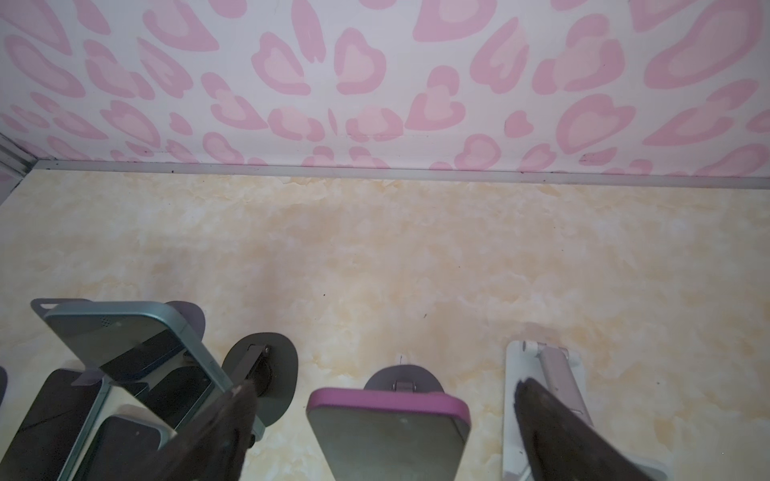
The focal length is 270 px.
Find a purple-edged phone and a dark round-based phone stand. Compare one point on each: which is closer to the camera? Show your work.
Purple-edged phone: at (392, 429), depth ≈ 11.5 cm
Dark round-based phone stand: at (400, 377), depth ≈ 25.7 cm
Compare the depths: 11.5 < 25.7
Closer to the camera: purple-edged phone
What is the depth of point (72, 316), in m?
0.13
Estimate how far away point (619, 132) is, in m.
0.31
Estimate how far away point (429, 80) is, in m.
0.29
